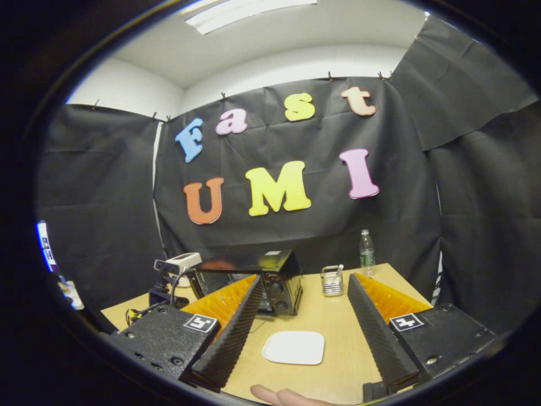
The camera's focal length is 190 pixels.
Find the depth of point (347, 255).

~0.84 m

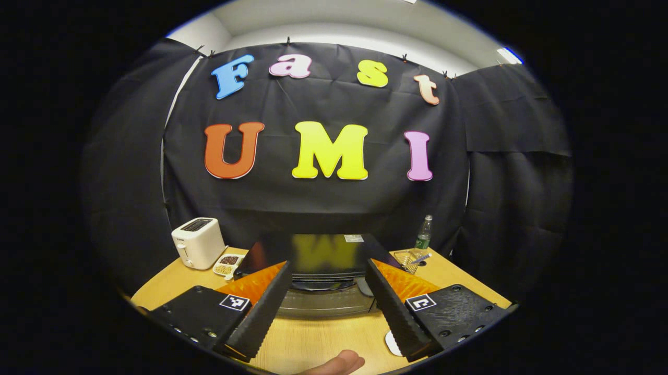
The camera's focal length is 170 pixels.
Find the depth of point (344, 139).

~0.68 m

